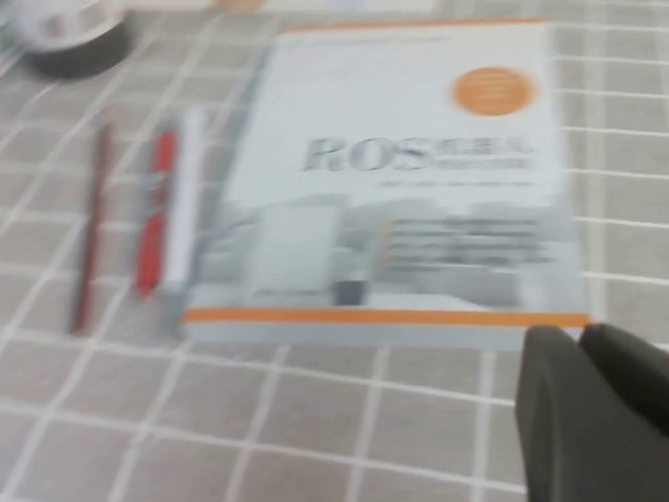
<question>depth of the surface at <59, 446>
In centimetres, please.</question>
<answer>Around 28.0 cm.</answer>
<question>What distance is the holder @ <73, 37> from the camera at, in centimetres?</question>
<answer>Roughly 46.2 cm.</answer>
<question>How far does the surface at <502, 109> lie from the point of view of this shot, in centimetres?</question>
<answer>The camera is 38.2 cm from the surface at <502, 109>.</answer>
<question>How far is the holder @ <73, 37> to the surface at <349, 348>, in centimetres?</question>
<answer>32.5 cm or so.</answer>
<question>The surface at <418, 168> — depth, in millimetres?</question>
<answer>I'd say 354 mm.</answer>
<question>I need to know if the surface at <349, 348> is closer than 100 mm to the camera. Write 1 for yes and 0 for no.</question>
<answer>0</answer>
